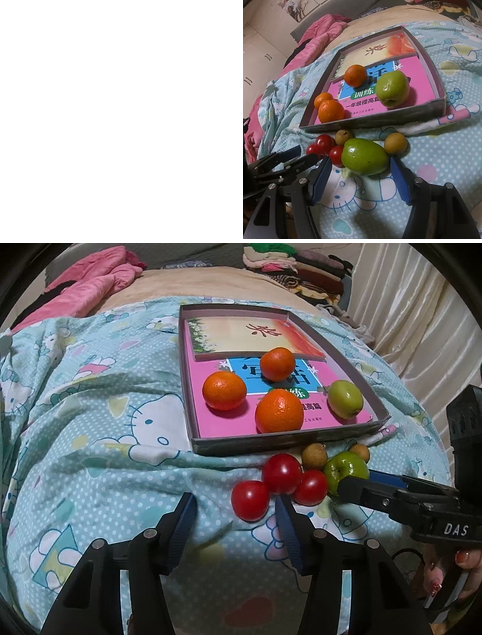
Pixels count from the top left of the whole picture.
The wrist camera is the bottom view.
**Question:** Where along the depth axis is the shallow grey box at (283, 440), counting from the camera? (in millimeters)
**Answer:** The shallow grey box at (283, 440) has a depth from the camera of 134 millimeters.

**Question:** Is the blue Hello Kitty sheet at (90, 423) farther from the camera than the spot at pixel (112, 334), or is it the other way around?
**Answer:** Of the blue Hello Kitty sheet at (90, 423) and the spot at pixel (112, 334), the more remote from the camera is the spot at pixel (112, 334).

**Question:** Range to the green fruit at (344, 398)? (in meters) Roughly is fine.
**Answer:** The z-distance from the camera to the green fruit at (344, 398) is 0.16 meters.

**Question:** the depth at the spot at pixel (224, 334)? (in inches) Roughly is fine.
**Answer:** The estimated depth of the spot at pixel (224, 334) from the camera is 9 inches.

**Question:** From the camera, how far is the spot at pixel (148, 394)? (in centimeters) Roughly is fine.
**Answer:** Seen from the camera, the spot at pixel (148, 394) lies at a depth of 16 centimeters.

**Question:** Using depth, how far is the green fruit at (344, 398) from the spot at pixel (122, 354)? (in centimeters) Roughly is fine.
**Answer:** Measured in 3D, the distance from the green fruit at (344, 398) to the spot at pixel (122, 354) is 27 centimeters.

